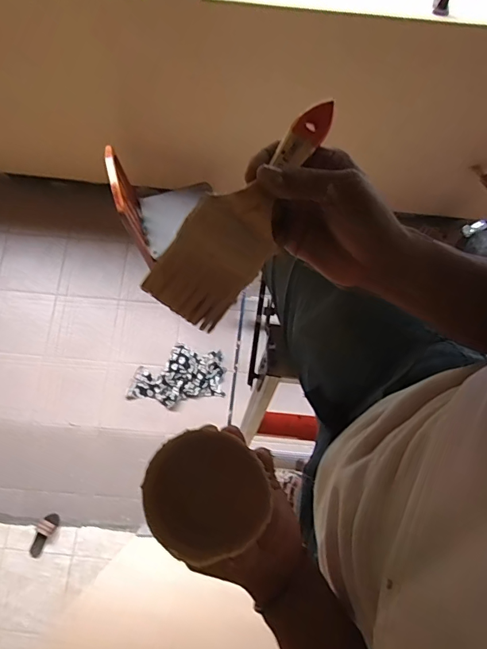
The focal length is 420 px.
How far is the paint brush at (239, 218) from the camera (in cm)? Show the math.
Edges: (333, 101), (170, 311)
Real size parallel to the image plane ≈ 19.4 cm
Size in pixels = √((333 − 170)² + (311 − 101)²) = 266 px
Depth = focal length × real size ÷ size in pixels = 420 × 19.4 ÷ 266 = 30.6 cm
